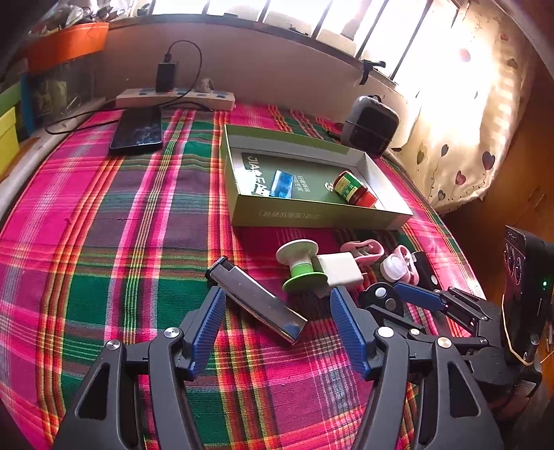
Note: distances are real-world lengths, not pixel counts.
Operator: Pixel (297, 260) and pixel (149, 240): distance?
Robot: 0.118 m
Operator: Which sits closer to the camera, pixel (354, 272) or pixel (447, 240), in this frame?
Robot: pixel (354, 272)
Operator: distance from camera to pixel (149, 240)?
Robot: 0.149 m
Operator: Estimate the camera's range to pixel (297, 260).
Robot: 0.155 m
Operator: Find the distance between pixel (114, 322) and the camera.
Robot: 0.102 m
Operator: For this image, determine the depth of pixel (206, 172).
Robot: 0.221 m
